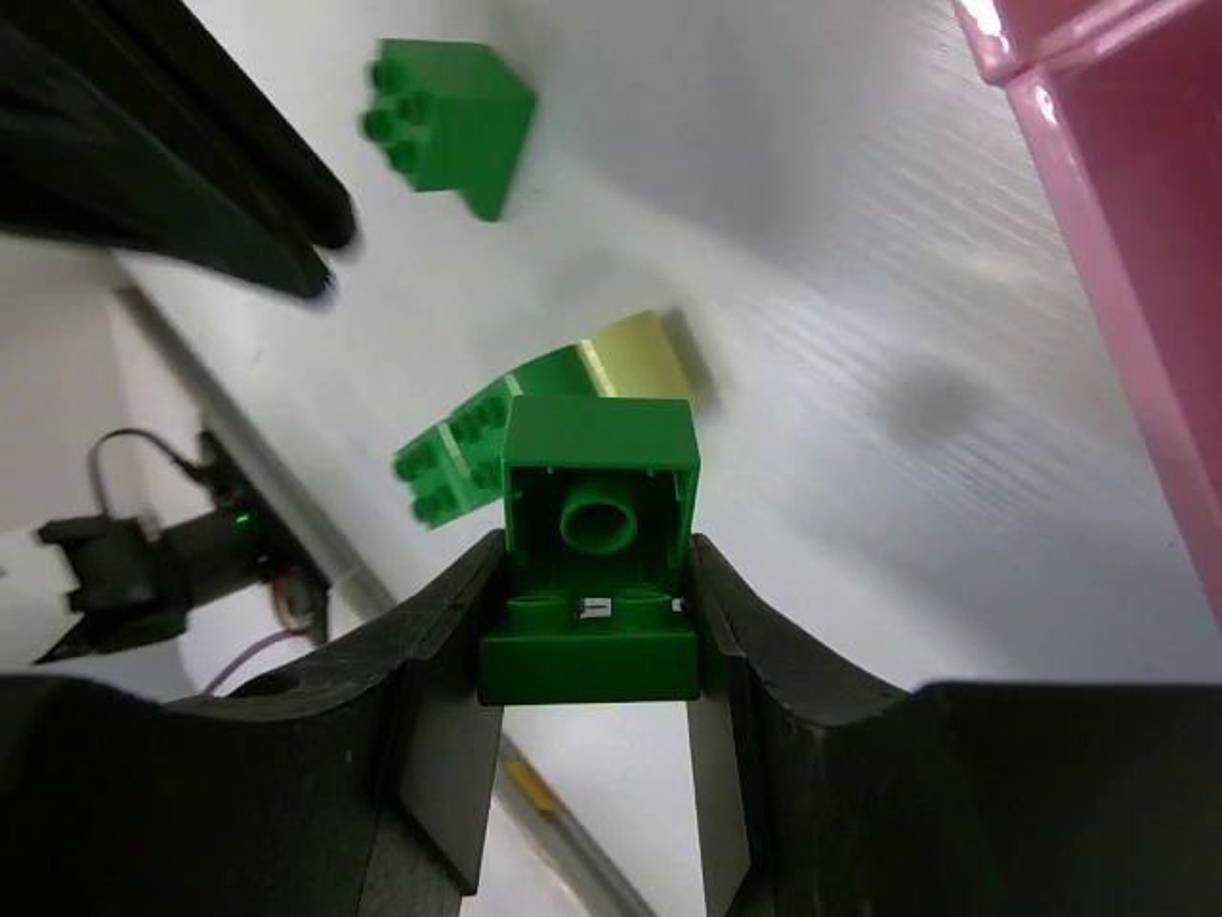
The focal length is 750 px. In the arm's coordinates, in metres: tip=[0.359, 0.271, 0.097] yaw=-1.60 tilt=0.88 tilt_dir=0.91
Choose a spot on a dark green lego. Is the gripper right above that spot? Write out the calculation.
Dark green lego: pixel (594, 553)
Going straight down, the gripper lands at: (813, 442)
Error right in the picture ≈ 0.015 m (measured parallel to the ground, though from here the point appears left of the landing spot)
Error up in the picture ≈ 0.010 m (measured parallel to the ground, though from here the point appears below the landing spot)
Picture right, in the arm's axes = (cos(yaw), sin(yaw)) = (cos(-1.60), sin(-1.60)) = (-0.029, -1.000)
Picture up, in the arm's axes = (-sin(yaw), cos(yaw)) = (1.000, -0.029)
Move = error right × picture right + error up × picture up = 0.015 × (-0.029, -1.000) + 0.010 × (1.000, -0.029) = (0.010, -0.015) m
Goal = tip + move = (0.359, 0.271) + (0.010, -0.015) = (0.369, 0.256) m
Distance to move = √(0.010² + (-0.015)²) = 0.018 m
Lined up (within 0.02 m)? 0.018 < 0.02, so yes
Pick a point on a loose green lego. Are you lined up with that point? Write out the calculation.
Loose green lego: pixel (453, 123)
Going straight down, the gripper lands at: (813, 442)
Error right in the picture ≈ -0.107 m
Error up in the picture ≈ 0.079 m
Picture right, in the arm's axes = (cos(yaw), sin(yaw)) = (cos(-1.60), sin(-1.60)) = (-0.029, -1.000)
Picture up, in the arm's axes = (-sin(yaw), cos(yaw)) = (1.000, -0.029)
Move = error right × picture right + error up × picture up = -0.107 × (-0.029, -1.000) + 0.079 × (1.000, -0.029) = (0.082, 0.105) m
Goal = tip + move = (0.359, 0.271) + (0.082, 0.105) = (0.441, 0.376) m
Distance to move = √(0.082² + 0.105²) = 0.133 m
Lined up (within 0.02 m)? 0.133 ≥ 0.02, so no
